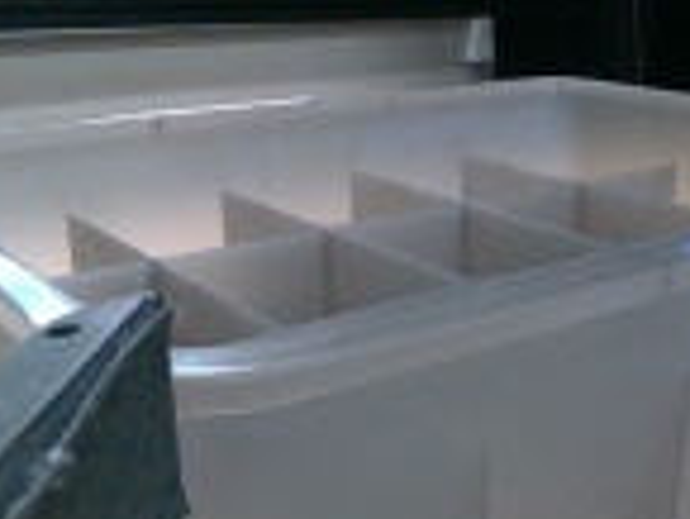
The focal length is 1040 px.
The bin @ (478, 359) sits 18.0 cm from the camera.
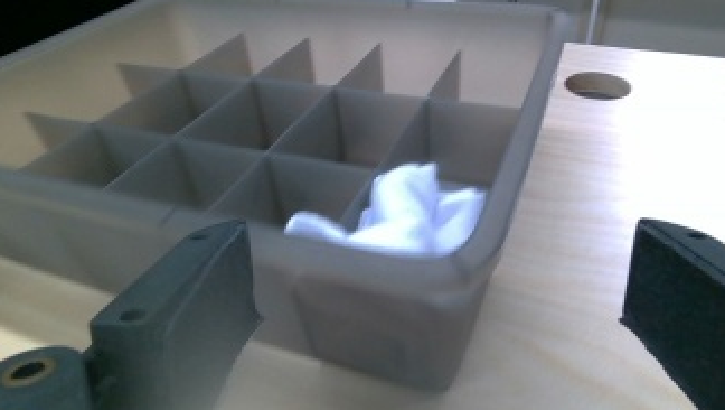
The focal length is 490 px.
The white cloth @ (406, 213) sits 19.0 cm from the camera.
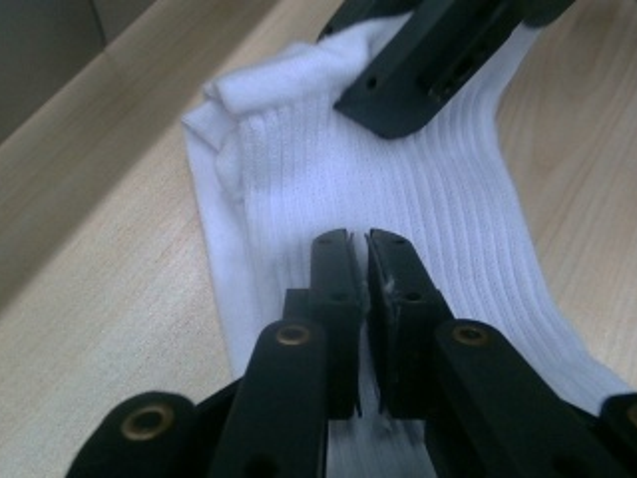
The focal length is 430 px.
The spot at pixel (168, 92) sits 13.3 cm from the camera.
